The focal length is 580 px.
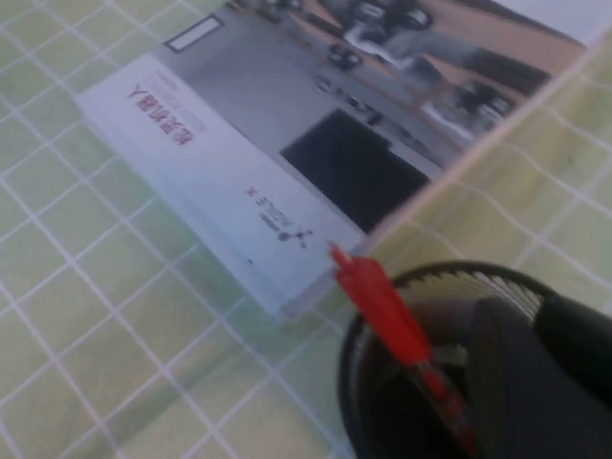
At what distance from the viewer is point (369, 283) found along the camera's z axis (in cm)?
19.5

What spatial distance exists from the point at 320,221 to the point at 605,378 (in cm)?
24.6

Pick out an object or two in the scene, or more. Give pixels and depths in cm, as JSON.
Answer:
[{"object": "red pen", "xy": [382, 306], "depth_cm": 19.7}]

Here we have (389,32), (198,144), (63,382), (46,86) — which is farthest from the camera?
(46,86)

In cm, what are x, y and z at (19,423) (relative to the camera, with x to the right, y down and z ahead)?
(-14.5, 9.8, 30.4)

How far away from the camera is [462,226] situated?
336 mm

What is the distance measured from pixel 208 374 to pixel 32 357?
0.102 m

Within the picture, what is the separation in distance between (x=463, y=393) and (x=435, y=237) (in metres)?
0.099

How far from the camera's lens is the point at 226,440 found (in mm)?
287

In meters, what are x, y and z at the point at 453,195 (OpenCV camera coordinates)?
(0.093, -0.024, 0.348)

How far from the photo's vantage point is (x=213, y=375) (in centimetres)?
30.6

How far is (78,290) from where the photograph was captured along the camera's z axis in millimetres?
345

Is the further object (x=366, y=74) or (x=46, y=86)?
(x=46, y=86)

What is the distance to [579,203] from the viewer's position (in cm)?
33.8

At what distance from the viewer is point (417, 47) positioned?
14.87 inches

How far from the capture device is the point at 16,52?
470 mm

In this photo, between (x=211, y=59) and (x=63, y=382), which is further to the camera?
(x=211, y=59)

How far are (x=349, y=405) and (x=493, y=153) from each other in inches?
8.68
